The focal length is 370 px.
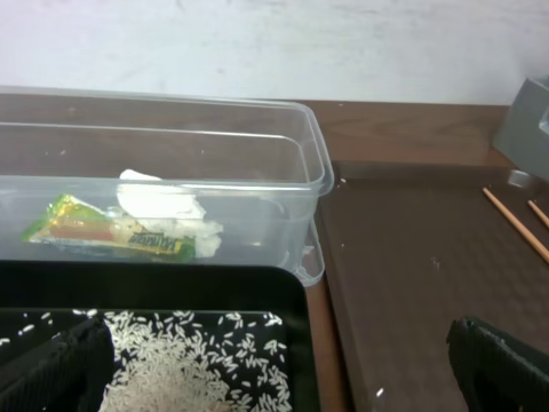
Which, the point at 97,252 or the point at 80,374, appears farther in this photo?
the point at 97,252

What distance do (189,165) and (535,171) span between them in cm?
42.5

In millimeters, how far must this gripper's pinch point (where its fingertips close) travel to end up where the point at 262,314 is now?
183

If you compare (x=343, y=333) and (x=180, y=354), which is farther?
(x=343, y=333)

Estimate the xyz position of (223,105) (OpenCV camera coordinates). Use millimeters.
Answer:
(-44, -87, 323)

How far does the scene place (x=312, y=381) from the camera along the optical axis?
21.3 cm

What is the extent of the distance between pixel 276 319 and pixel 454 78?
0.539 m

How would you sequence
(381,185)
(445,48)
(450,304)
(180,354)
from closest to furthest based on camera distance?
(180,354)
(450,304)
(381,185)
(445,48)

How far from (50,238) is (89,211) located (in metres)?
0.042

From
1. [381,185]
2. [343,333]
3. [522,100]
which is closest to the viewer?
[343,333]

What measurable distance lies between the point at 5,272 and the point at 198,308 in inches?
5.02

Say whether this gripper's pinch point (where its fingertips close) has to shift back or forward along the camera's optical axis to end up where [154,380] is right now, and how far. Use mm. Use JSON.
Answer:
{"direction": "forward", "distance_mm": 132}

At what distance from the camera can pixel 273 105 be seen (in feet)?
1.064

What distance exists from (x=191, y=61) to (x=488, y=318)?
1.589 ft

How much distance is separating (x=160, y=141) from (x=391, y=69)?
1.343 feet

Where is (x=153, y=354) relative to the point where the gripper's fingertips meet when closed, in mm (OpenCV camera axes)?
(-79, 62, 145)

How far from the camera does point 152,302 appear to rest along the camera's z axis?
0.264 metres

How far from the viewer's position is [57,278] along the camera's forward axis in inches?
9.75

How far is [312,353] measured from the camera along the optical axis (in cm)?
21.7

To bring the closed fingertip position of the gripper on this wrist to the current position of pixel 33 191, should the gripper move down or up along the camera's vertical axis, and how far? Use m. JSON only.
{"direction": "up", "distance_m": 0.043}

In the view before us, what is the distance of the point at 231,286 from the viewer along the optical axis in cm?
26.1

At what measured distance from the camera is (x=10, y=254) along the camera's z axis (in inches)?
10.39

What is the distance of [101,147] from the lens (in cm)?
34.2

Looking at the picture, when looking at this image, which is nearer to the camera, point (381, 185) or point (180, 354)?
point (180, 354)

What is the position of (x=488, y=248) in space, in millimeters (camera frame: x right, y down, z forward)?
(205, 41, 349)

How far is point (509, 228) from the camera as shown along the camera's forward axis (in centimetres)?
37.7

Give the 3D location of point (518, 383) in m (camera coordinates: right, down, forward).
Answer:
(0.044, 0.032, 0.066)
